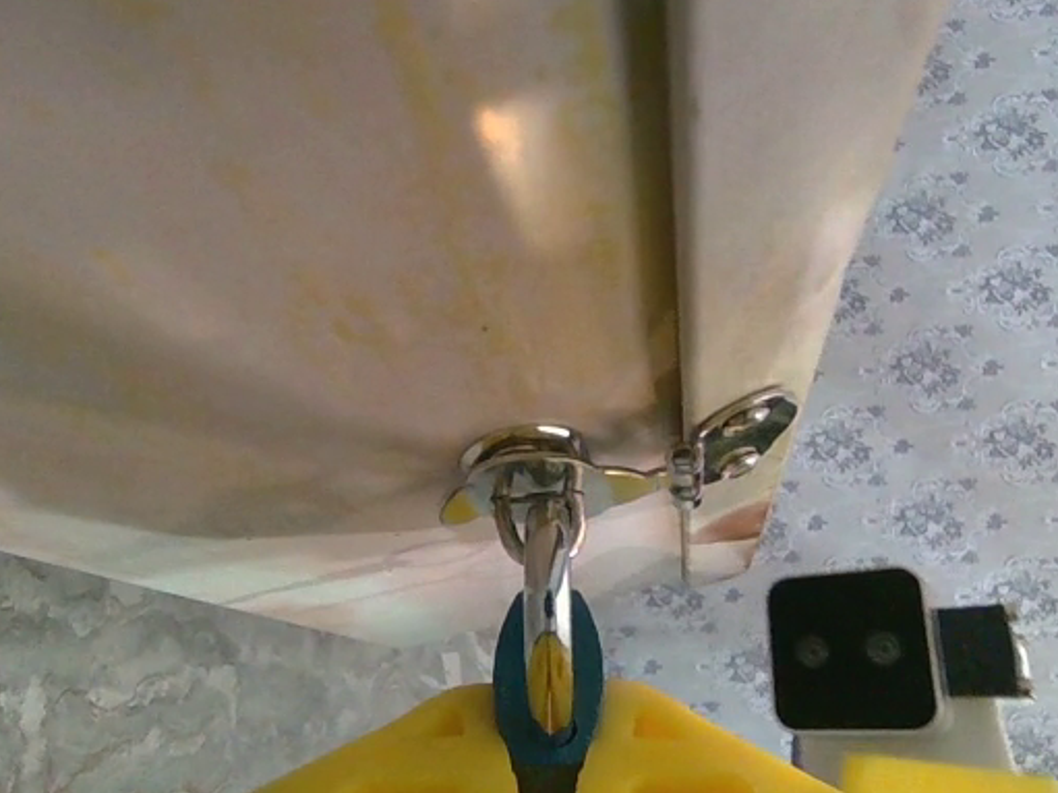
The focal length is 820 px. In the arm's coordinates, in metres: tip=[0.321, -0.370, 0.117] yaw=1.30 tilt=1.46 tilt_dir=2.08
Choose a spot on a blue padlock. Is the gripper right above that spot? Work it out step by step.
Blue padlock: pixel (516, 688)
Going straight down, the gripper lands: left of the image
Gap right in the image ≈ -0.013 m (measured parallel to the ground, though from here the point appears right of the landing spot)
Gap up in the image ≈ 0.006 m
Image right, in the arm's axes = (cos(yaw), sin(yaw)) = (cos(1.30), sin(1.30)) = (0.267, 0.964)
Image up, in the arm's axes = (-sin(yaw), cos(yaw)) = (-0.964, 0.267)
Move = gap right × image right + gap up × image up = -0.013 × (0.267, 0.964) + 0.006 × (-0.964, 0.267) = (-0.009, -0.011) m
Target = tip + move = (0.321, -0.370) + (-0.009, -0.011) = (0.312, -0.381) m
Distance to move = √((-0.009)² + (-0.011)²) = 0.014 m
Lined up (within 0.02 m)? 0.014 < 0.02, so yes
